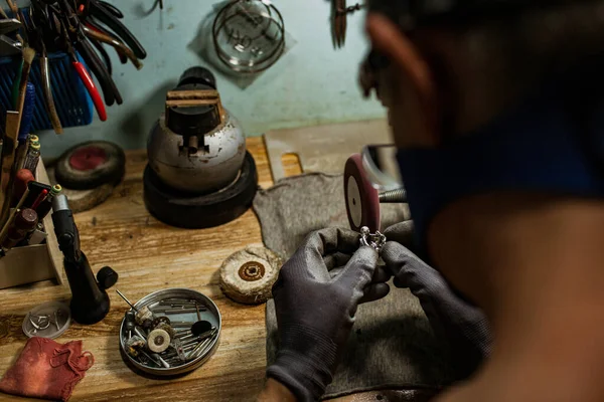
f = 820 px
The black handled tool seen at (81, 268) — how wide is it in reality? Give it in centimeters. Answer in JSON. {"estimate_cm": 5}
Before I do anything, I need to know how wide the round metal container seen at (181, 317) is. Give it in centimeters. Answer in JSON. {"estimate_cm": 10}
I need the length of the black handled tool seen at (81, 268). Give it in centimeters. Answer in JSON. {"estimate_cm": 15}
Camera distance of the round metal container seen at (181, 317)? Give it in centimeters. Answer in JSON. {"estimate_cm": 96}
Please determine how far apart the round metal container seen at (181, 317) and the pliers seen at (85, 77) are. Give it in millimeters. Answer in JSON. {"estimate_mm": 300}
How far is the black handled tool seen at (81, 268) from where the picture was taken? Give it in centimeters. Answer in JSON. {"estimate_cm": 91}
